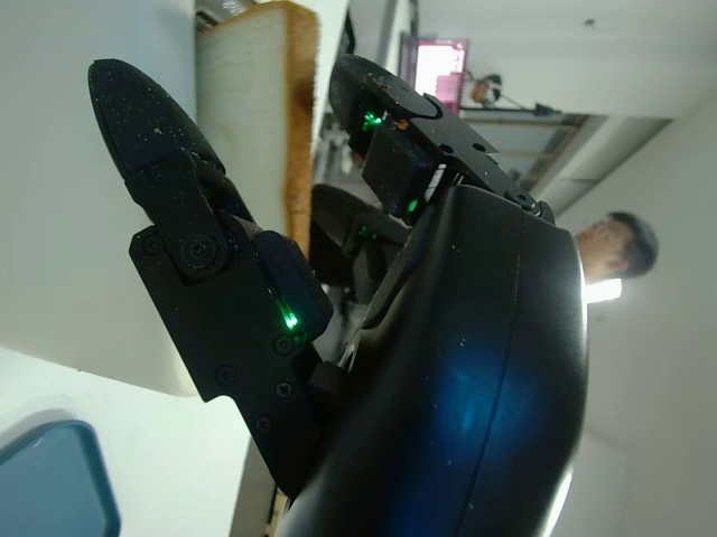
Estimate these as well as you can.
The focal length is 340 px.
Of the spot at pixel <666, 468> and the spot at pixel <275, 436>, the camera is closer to the spot at pixel <275, 436>.
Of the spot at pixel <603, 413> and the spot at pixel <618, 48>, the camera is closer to the spot at pixel <618, 48>.
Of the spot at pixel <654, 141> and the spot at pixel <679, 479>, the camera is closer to the spot at pixel <679, 479>.
